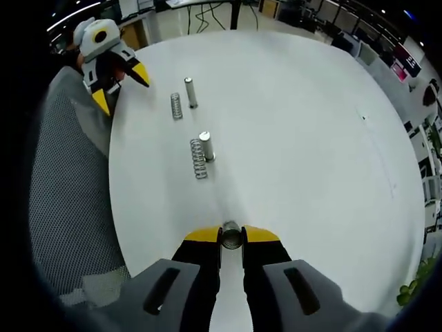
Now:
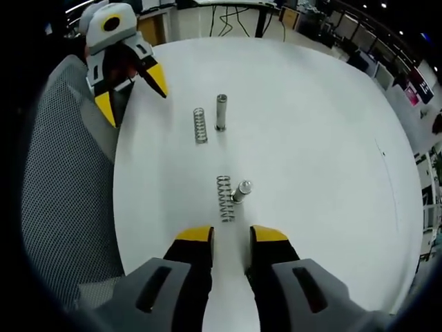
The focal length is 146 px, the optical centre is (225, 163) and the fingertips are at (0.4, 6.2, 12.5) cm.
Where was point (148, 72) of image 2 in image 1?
[133, 69]
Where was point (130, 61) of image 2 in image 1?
[118, 64]
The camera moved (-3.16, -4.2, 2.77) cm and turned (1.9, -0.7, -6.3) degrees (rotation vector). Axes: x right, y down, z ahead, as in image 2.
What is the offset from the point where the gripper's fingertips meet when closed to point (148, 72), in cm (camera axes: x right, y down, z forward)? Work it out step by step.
In image 1: (133, 69)
Lens distortion: too large to triangulate
Depth by eye ≈ 13.7 cm
Right of the camera ≈ -9.6 cm
Down from the camera ≈ -11.3 cm
Offset = (right, down, depth) - fingertips = (-9.6, -11.3, 13.7) - (0.4, 6.2, 12.5) = (-10.0, -17.5, 1.2) cm
If I closed now, would that point be between the fingertips? no
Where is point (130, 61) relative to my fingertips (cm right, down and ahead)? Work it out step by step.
In image 1: (118, 64)
Lens distortion: too large to triangulate
Depth by eye ≈ 14.2 cm
Right of the camera ≈ -14.1 cm
Down from the camera ≈ -15.2 cm
Offset = (right, down, depth) - fingertips = (-14.1, -15.2, 14.2) - (0.4, 6.2, 12.5) = (-14.5, -21.4, 1.7) cm
If I closed now, would that point be between the fingertips? no
